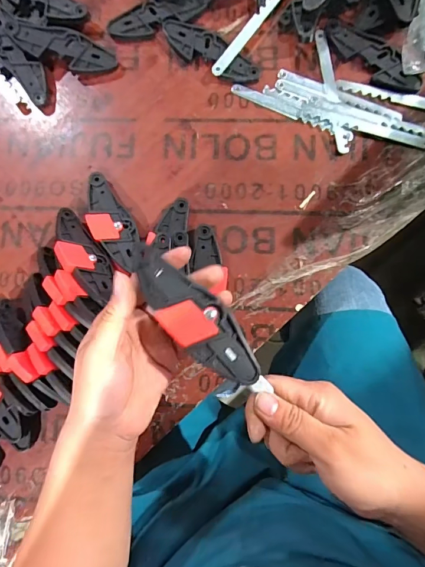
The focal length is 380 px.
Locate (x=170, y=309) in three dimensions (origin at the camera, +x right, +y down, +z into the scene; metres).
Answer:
(-0.031, 0.019, 0.272)

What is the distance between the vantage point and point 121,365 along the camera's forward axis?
268 mm

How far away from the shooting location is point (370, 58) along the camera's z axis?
0.428 metres

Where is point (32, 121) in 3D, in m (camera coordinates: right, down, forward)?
(-0.219, -0.197, 0.458)

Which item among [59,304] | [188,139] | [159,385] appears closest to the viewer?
[159,385]

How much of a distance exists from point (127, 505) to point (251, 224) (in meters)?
0.304

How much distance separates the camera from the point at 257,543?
0.335 m

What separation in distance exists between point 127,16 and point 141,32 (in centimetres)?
2.3

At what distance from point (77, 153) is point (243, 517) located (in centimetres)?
44.3

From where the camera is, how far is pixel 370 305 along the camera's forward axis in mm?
450

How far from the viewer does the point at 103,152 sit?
0.451 metres

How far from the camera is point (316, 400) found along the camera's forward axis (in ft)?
0.846

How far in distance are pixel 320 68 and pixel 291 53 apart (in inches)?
1.55

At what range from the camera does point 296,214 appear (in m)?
0.430

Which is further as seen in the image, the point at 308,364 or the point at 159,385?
the point at 308,364

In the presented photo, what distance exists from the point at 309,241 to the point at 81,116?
0.311m

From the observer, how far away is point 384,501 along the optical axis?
0.233 m

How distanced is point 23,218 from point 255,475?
0.408m

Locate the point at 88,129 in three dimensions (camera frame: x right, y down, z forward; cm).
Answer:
(-14.9, -18.5, 45.2)

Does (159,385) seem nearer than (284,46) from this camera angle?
Yes

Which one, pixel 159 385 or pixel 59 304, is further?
pixel 59 304

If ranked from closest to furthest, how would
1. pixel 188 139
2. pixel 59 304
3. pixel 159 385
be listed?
pixel 159 385, pixel 59 304, pixel 188 139

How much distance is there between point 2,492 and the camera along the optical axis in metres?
0.426
